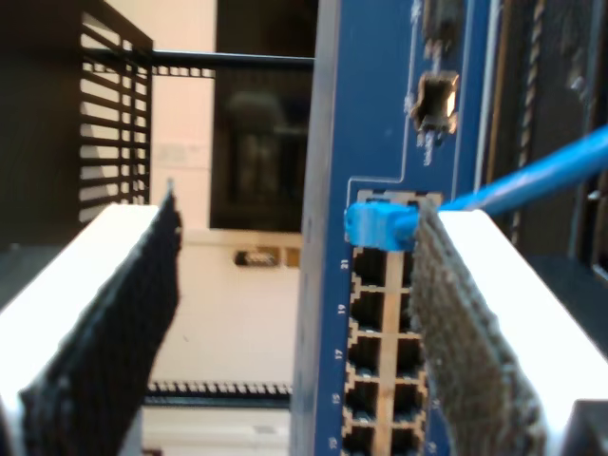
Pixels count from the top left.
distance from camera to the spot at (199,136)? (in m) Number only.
1.11

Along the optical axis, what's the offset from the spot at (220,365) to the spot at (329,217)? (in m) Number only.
-1.18

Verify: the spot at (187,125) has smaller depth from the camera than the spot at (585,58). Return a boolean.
false

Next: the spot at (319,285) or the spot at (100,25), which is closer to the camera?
spot at (319,285)

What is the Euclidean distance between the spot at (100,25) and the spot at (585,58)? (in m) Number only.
0.36

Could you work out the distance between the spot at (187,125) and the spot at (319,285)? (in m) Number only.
0.97

